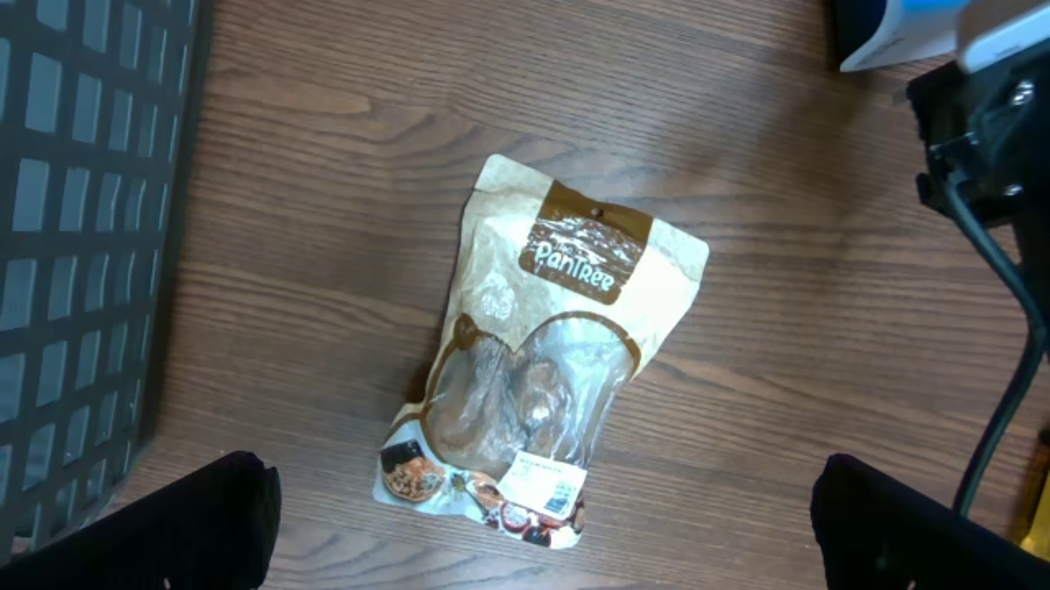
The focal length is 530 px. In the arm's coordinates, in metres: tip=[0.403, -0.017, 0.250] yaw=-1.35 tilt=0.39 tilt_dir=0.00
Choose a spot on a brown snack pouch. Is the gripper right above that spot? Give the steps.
Brown snack pouch: pixel (578, 271)
Spot straight below the gripper: (491, 321)
Offset right in the image ≈ 0.054 m
Offset up in the image ≈ 0.031 m
Image right, in the arm's axes = (cos(yaw), sin(yaw)) = (cos(-1.35), sin(-1.35)) = (0.219, -0.976)
Image up, in the arm's axes = (-sin(yaw), cos(yaw)) = (0.976, 0.219)
Move = offset right * image right + offset up * image up = 0.054 * (0.219, -0.976) + 0.031 * (0.976, 0.219) = (0.042, -0.046) m
Goal = tip + move = (0.403, -0.017) + (0.042, -0.046) = (0.445, -0.063) m
Distance to move = sqrt(0.042^2 + (-0.046)^2) = 0.062 m
Lined up (within 0.02 m)? 0.062 >= 0.02, so no
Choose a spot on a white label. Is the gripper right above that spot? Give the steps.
White label: pixel (542, 484)
Spot straight below the gripper: (491, 321)
Offset right in the image ≈ 0.033 m
Offset up in the image ≈ -0.101 m
Image right, in the arm's axes = (cos(yaw), sin(yaw)) = (cos(-1.35), sin(-1.35)) = (0.219, -0.976)
Image up, in the arm's axes = (-sin(yaw), cos(yaw)) = (0.976, 0.219)
Move = offset right * image right + offset up * image up = 0.033 * (0.219, -0.976) + (-0.101) * (0.976, 0.219) = (-0.091, -0.054) m
Goal = tip + move = (0.403, -0.017) + (-0.091, -0.054) = (0.312, -0.071) m
Distance to move = sqrt((-0.091)^2 + (-0.054)^2) = 0.106 m
Lined up (within 0.02 m)? 0.106 >= 0.02, so no
